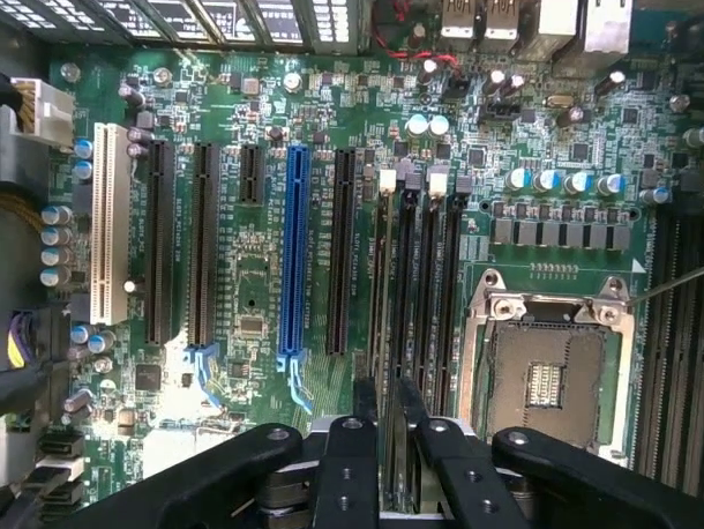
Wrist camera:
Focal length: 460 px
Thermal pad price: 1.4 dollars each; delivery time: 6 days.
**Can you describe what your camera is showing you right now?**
I'm looking at a green computer motherboard, with a row of expansion slots on the left and memory slots near the middle. An open processor socket with a metal frame sits on the right, and metal ports line the top edge. My black gripper reaches in from the bottom and is lined up with the memory slots.

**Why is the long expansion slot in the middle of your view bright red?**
It's blue, not red.

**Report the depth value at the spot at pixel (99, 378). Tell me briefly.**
Approximately 0.206 meters.

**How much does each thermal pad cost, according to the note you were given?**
Each thermal pad costs 1.4 dollars.

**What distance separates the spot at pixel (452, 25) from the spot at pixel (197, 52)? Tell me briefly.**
Around 0.109 meters, point to point.

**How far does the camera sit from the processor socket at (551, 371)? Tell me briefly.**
The camera is 0.204 meters from the processor socket at (551, 371).

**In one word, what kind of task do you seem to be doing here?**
Assembly

